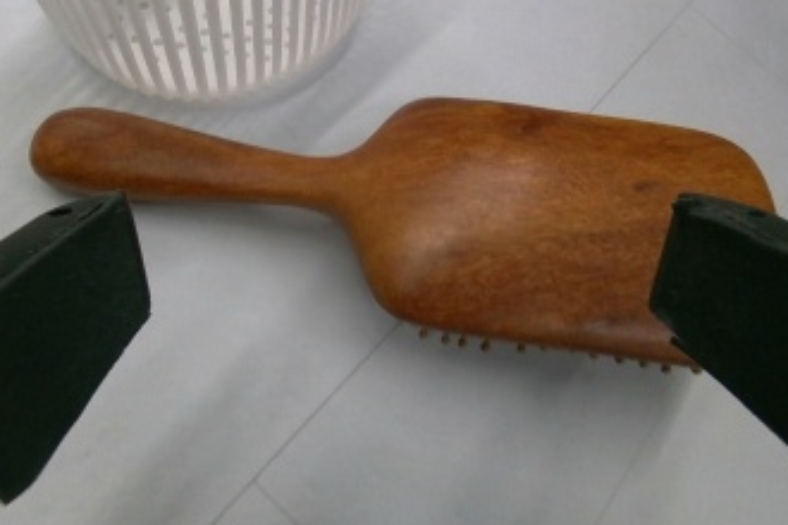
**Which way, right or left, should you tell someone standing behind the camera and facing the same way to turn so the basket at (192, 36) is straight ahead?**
left

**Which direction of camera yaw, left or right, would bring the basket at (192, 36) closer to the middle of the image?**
left

